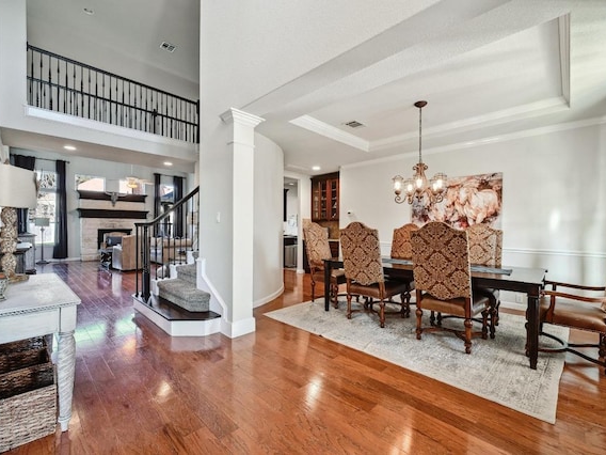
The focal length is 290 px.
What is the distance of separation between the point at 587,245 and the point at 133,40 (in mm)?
8066

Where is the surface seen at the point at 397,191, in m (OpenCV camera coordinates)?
(1.29, -0.49, 3.89)

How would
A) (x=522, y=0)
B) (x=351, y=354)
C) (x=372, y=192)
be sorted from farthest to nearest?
(x=372, y=192) > (x=351, y=354) > (x=522, y=0)

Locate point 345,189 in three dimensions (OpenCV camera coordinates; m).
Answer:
(0.97, -0.86, 6.53)

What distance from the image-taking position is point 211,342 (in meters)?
3.01

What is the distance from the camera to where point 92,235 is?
30.4 feet

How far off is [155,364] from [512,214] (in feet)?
16.5

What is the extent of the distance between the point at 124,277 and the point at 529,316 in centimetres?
715

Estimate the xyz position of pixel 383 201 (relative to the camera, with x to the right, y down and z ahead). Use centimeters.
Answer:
(165, -53, 583)

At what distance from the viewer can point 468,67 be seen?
9.22 feet

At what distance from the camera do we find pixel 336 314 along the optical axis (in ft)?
12.7

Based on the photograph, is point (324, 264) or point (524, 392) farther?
point (324, 264)

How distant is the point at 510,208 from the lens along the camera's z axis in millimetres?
4350

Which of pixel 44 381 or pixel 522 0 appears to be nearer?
pixel 522 0

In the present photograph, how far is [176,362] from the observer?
2.55m

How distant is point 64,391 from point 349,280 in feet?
9.18

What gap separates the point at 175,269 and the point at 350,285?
2587mm

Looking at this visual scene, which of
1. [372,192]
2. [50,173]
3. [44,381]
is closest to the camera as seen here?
[44,381]

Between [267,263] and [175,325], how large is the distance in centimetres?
172

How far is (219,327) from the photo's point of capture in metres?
3.29

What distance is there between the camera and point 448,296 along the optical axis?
2703mm

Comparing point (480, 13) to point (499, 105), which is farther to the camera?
point (499, 105)

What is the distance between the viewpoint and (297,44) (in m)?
2.36
